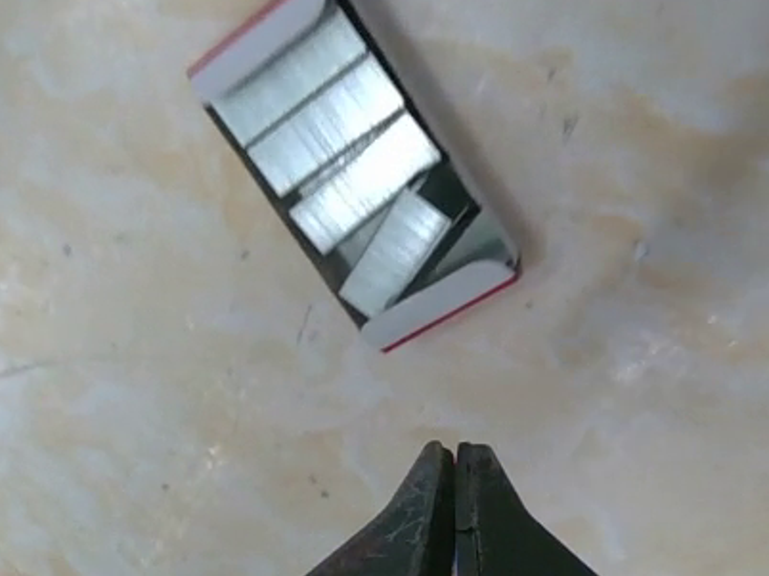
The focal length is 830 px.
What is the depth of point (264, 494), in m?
0.231
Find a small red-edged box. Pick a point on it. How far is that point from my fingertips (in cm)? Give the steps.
Where the fingertips would meet: pixel (460, 459), depth ≈ 14.9 cm
Small red-edged box: pixel (400, 234), depth ≈ 17.7 cm
Forward = object depth - fingertip depth = 17.7 - 14.9 = 2.8 cm
Right of the fingertips ≈ -1.4 cm
Down from the fingertips ≈ -4.4 cm
Total distance = sqrt(forward^2 + right^2 + down^2) = sqrt(2.8^2 + (-1.4)^2 + (-4.4)^2) = 5.4 cm
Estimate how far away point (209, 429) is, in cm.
22.5
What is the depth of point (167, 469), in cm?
23.5
